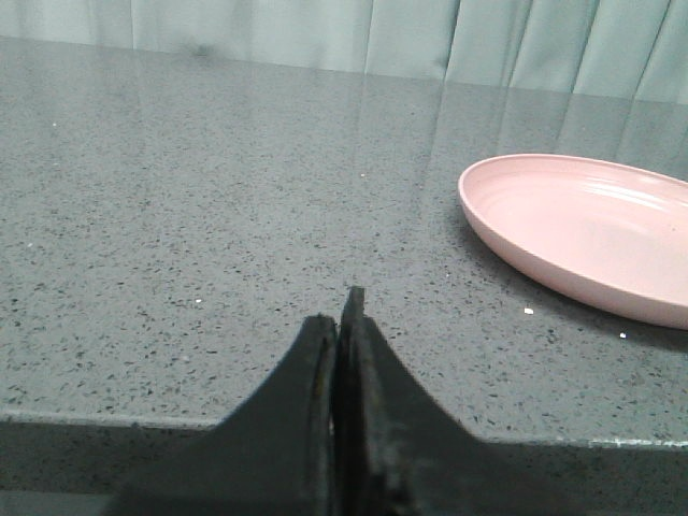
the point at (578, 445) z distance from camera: 192 mm
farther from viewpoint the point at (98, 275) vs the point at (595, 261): the point at (595, 261)
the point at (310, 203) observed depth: 351 mm
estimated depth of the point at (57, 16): 717 mm
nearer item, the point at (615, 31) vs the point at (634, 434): the point at (634, 434)
